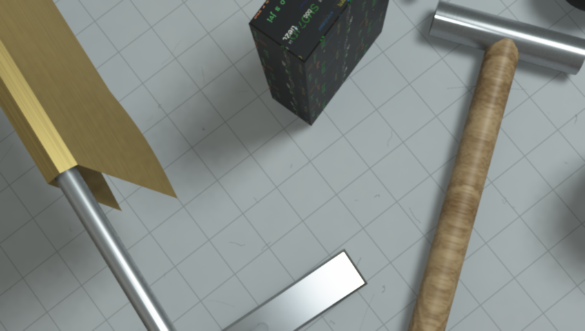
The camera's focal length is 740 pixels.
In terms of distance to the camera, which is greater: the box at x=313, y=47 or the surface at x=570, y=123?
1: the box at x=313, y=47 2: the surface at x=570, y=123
2
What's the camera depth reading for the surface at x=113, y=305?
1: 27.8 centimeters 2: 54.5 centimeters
2
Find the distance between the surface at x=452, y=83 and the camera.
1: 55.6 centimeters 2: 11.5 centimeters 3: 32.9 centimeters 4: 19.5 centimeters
1
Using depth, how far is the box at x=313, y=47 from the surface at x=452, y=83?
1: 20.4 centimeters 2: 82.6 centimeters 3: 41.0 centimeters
1
